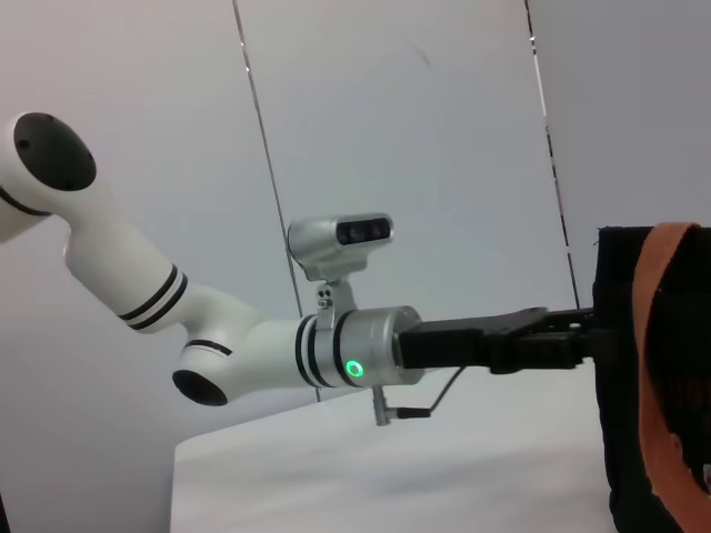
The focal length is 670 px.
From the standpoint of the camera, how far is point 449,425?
76.4cm

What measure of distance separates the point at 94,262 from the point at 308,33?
46.1cm

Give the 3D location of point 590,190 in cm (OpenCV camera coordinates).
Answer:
(29.2, -10.0, 86.8)

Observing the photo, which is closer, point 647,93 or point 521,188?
point 647,93

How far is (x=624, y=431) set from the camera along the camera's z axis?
1.492ft

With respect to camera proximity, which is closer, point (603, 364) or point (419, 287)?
point (603, 364)

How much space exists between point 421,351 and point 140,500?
54.9cm

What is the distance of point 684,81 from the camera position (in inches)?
27.06

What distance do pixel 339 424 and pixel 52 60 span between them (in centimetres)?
56.6

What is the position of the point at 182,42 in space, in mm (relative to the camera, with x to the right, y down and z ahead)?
(-226, -283, 850)

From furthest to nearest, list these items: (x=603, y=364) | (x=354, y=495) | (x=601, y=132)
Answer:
(x=601, y=132) > (x=354, y=495) > (x=603, y=364)

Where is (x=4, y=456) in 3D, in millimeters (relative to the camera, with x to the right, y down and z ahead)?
(-449, 237, 851)

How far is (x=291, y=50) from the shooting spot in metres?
0.870

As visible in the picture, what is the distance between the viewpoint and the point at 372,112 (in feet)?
2.930

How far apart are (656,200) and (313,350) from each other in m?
0.444

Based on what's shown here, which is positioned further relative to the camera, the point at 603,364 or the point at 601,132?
the point at 601,132

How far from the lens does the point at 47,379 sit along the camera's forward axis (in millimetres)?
852

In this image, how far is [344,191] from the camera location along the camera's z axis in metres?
0.896

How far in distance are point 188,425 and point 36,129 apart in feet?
1.603

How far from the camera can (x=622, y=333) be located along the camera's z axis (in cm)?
44.7

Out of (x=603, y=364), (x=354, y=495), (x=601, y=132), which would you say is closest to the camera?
(x=603, y=364)

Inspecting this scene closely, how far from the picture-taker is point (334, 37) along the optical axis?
877 mm

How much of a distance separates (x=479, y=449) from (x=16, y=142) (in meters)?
0.504
